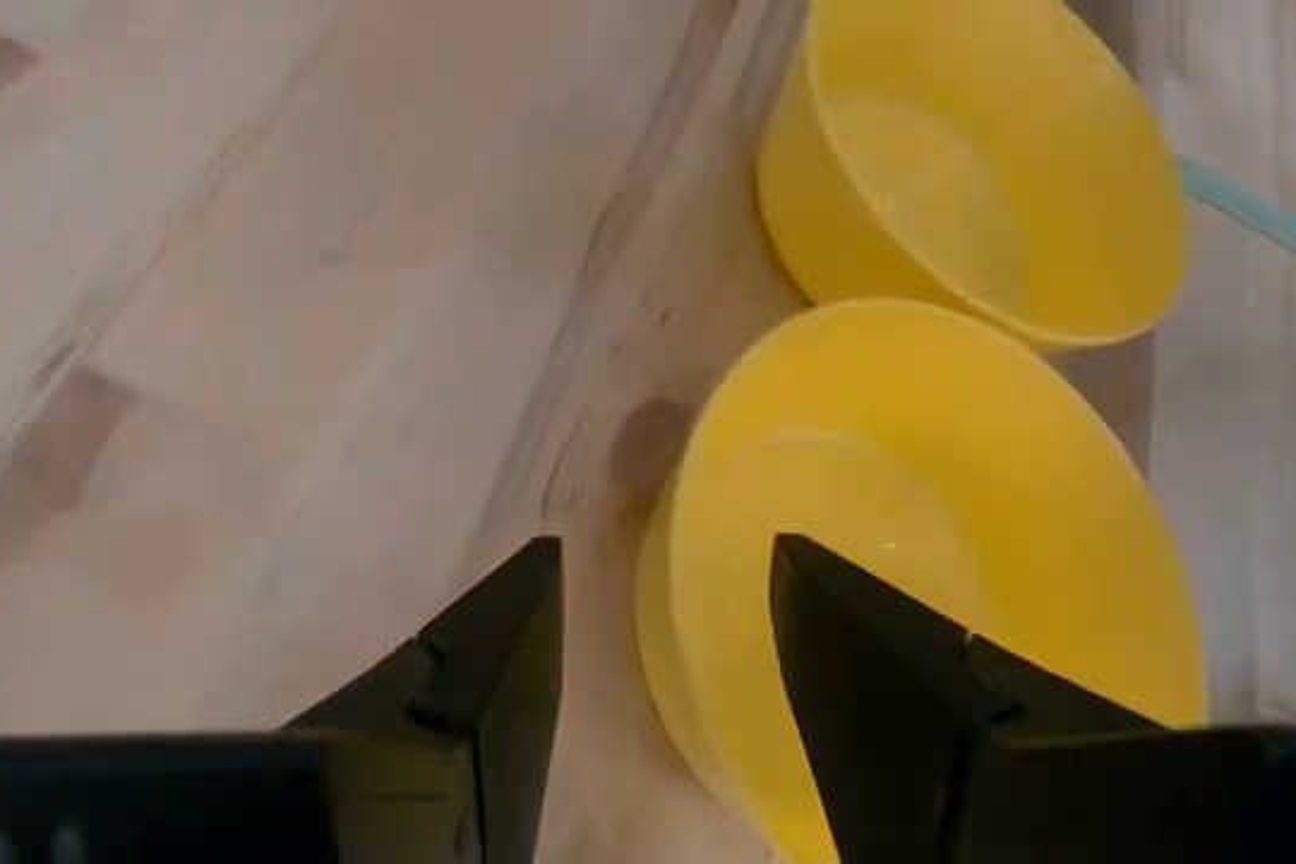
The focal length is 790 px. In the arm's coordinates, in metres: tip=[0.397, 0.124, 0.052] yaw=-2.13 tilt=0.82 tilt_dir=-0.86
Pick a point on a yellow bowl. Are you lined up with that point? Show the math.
Yellow bowl: at (894, 440)
Going straight down, the gripper lands at: (565, 635)
Offset right in the picture ≈ 0.074 m
Offset up in the picture ≈ 0.046 m
Picture right, in the arm's axes = (cos(yaw), sin(yaw)) = (cos(-2.13), sin(-2.13)) = (-0.531, -0.848)
Picture up, in the arm's axes = (-sin(yaw), cos(yaw)) = (0.848, -0.531)
Move = offset right * picture right + offset up * picture up = 0.074 * (-0.531, -0.848) + 0.046 * (0.848, -0.531) = (0.000, -0.087) m
Target = tip + move = (0.397, 0.124) + (0.000, -0.087) = (0.397, 0.037) m
Length of the move = sqrt(0.000^2 + (-0.087)^2) = 0.087 m
Lined up (within 0.02 m)? 0.087 >= 0.02, so no
